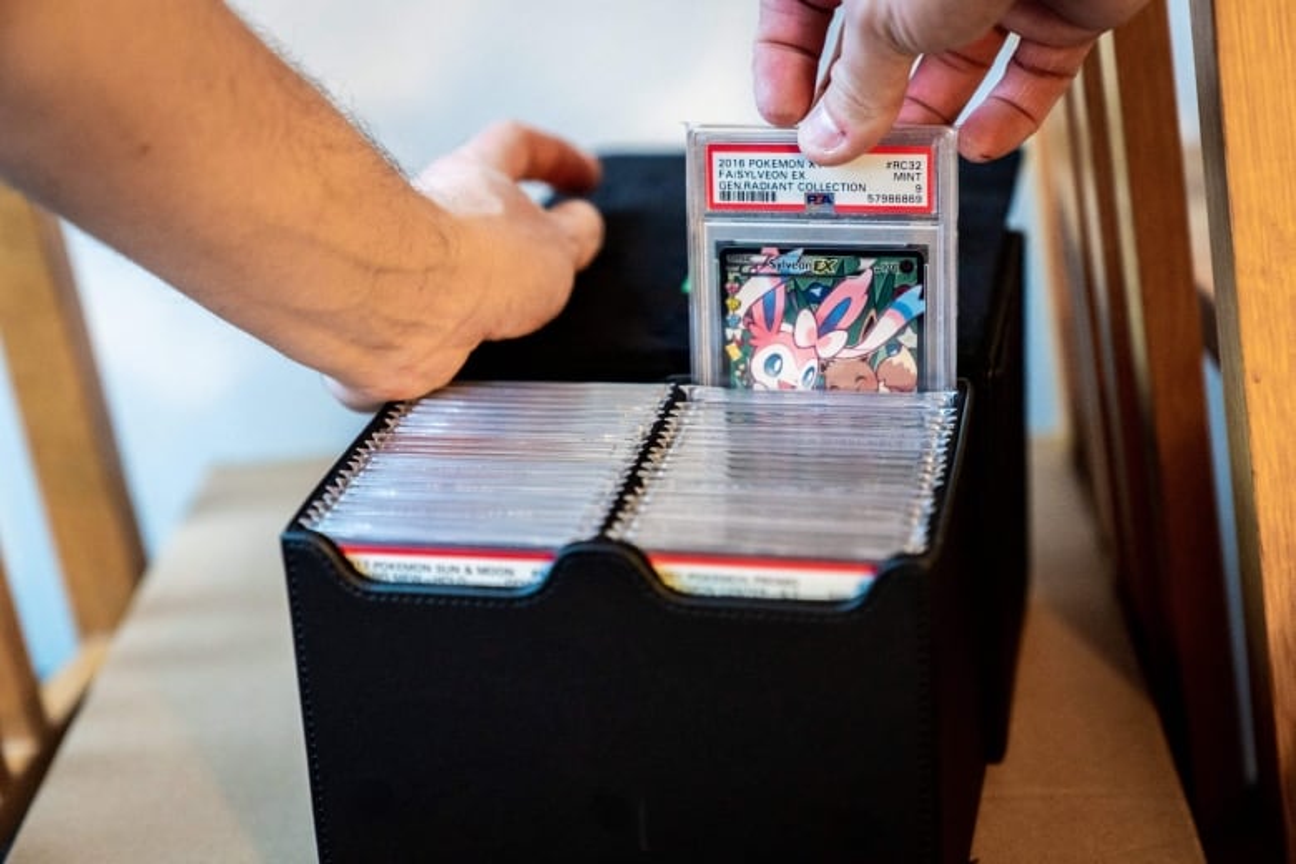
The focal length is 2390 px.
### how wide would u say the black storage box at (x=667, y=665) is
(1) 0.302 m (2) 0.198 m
(2) 0.198 m

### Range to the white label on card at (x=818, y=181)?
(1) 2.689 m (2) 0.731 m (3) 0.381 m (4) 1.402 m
(2) 0.731 m

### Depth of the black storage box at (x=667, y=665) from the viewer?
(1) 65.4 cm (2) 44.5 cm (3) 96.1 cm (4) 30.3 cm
(1) 65.4 cm

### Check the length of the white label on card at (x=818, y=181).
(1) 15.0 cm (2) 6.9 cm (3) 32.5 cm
(2) 6.9 cm

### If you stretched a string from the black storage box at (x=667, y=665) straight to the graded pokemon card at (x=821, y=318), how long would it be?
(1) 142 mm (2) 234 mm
(1) 142 mm

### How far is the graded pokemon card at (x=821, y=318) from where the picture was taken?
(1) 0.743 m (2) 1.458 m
(1) 0.743 m

